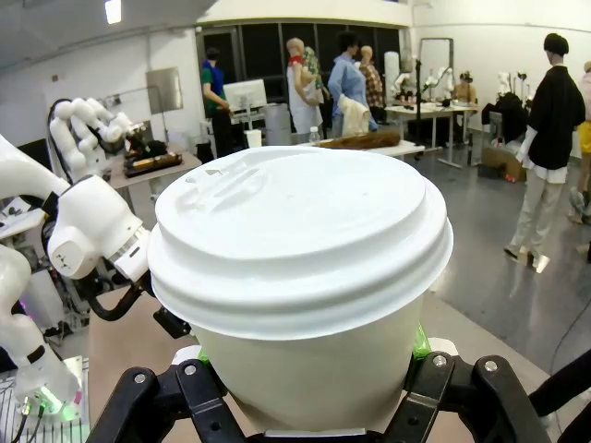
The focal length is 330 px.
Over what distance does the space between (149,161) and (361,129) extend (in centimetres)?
169.0

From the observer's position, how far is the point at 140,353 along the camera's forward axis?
0.648 metres

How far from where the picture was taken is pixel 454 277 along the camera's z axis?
2.203 m

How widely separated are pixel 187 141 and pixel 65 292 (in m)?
4.372

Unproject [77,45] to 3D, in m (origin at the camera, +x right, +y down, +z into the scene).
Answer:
(-3.856, -3.215, 4.402)

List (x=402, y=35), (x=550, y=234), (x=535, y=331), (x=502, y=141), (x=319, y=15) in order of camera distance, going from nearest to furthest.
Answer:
(x=535, y=331), (x=550, y=234), (x=502, y=141), (x=319, y=15), (x=402, y=35)

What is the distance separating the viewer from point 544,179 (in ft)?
6.170

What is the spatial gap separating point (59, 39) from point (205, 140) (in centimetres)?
322.1

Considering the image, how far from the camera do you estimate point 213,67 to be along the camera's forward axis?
3923mm

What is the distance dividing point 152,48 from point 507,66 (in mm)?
6292

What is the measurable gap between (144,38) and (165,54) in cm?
53.7

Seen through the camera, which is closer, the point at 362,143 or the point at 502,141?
the point at 362,143

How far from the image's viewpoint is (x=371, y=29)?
645.7 cm

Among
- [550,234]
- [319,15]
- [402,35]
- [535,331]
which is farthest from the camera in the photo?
[402,35]

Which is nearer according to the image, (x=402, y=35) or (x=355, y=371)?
(x=355, y=371)

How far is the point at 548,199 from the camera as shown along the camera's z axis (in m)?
1.927

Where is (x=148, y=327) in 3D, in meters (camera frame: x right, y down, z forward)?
(-0.351, 0.236, 0.725)

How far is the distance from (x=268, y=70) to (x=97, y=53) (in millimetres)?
3346

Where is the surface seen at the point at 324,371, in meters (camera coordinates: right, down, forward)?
(0.007, 0.037, 0.082)

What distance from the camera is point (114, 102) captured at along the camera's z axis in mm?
5159

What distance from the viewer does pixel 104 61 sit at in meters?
4.788

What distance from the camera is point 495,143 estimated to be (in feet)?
13.060

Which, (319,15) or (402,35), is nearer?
(319,15)
